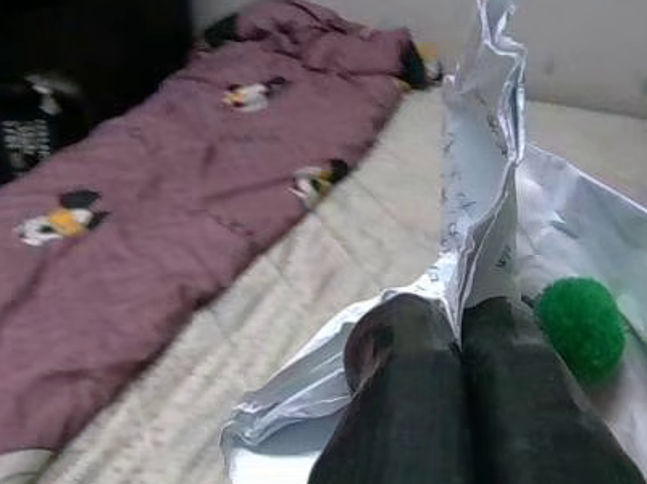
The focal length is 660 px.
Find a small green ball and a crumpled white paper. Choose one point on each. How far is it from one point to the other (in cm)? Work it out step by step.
Small green ball: at (581, 326), depth ≈ 11.8 cm
Crumpled white paper: at (594, 244), depth ≈ 12.3 cm
Gap across the image ≈ 1.6 cm
Depth gap = 12.3 − 11.8 = 0.5 cm
Distance = √(gap across the image² + depth gap²) = √(1.6² + 0.5²) = 1.7 cm
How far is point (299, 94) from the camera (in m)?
1.18
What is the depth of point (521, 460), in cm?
6.4
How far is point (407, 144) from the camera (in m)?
1.13
